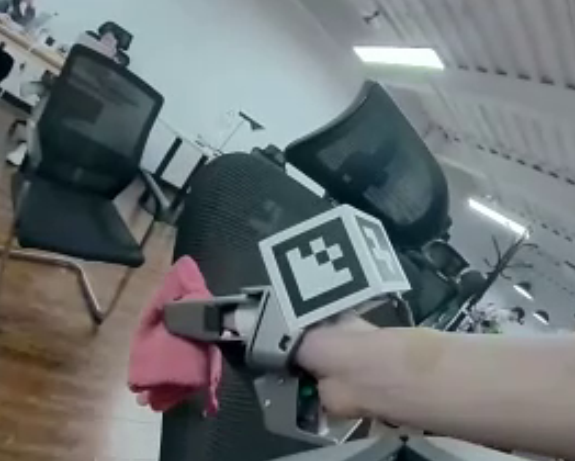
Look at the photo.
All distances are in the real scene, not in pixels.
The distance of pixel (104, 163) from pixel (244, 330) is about 1.5 m.
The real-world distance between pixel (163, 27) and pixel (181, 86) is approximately 0.6 m.
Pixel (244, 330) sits 0.2 m from the camera.
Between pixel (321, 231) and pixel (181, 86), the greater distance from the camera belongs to pixel (181, 86).
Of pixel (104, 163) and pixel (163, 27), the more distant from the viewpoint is pixel (163, 27).
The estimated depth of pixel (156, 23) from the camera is 3.1 m.
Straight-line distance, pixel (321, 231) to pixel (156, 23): 3.8 m.
